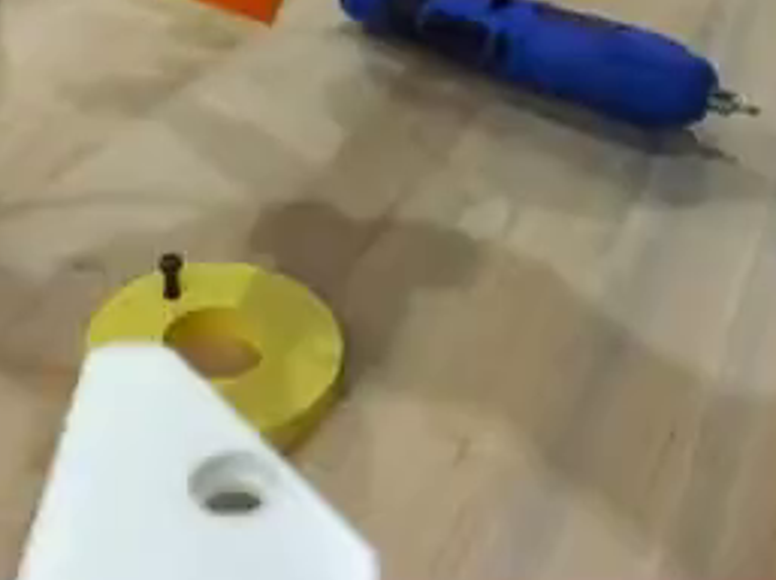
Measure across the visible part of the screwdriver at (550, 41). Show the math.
Real size ≈ 4.3 cm
Opposite edges: (535, 89), (561, 9)
Apparent size = sqrt((561 - 535)^2 + (89 - 9)^2) = 84 px
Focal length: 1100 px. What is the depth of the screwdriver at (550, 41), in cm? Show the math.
Distance = focal length * real size / apparent size = 1100 * 4.3 / 84 = 56.3 cm
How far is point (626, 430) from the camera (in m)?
0.391
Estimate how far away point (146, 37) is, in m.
0.600
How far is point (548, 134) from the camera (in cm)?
55.2
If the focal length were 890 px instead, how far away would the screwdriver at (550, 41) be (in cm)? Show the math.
Distance = focal length * real size / apparent size = 890 * 4.3 / 84 = 45.6 cm
